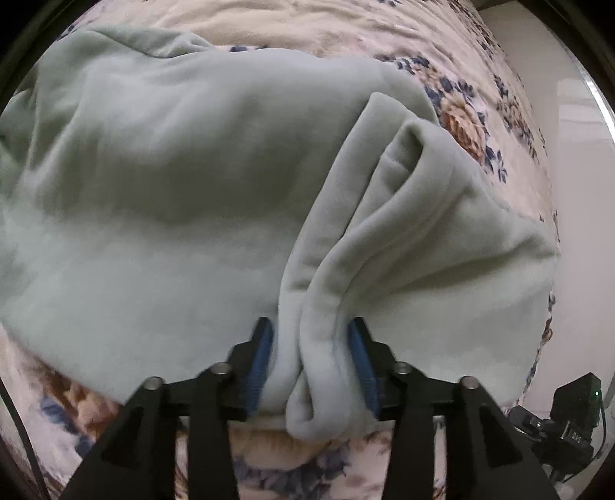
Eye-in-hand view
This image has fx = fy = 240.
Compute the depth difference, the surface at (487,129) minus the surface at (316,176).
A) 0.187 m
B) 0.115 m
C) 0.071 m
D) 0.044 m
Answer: B
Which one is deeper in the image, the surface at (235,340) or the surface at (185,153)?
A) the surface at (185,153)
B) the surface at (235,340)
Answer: B
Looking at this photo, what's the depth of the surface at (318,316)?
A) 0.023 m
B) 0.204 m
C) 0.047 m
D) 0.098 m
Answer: D
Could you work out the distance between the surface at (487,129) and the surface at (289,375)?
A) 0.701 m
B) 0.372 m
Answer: B
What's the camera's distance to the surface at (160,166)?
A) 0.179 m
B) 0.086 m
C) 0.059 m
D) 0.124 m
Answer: B
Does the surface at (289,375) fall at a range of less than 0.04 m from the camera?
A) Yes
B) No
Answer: B
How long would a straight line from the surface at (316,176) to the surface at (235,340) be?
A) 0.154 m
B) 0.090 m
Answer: B
